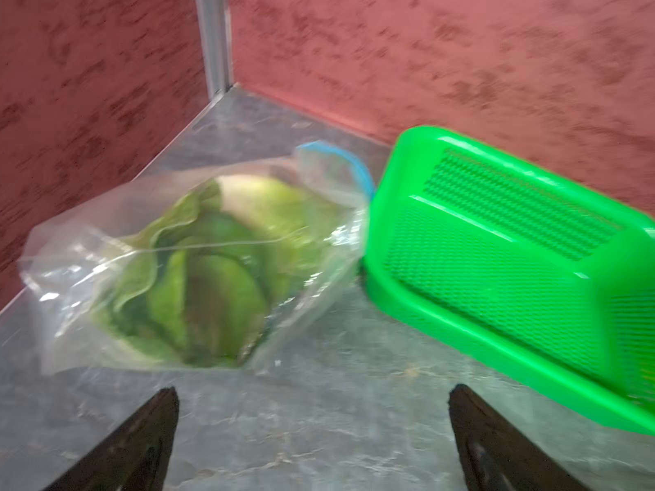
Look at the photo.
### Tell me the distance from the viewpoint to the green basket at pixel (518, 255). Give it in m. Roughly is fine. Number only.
0.42

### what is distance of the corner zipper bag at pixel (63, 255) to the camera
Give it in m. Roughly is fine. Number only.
0.11

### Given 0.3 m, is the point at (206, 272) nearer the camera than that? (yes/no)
yes

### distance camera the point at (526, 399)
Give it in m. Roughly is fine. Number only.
0.31

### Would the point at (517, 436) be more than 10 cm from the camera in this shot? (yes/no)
no

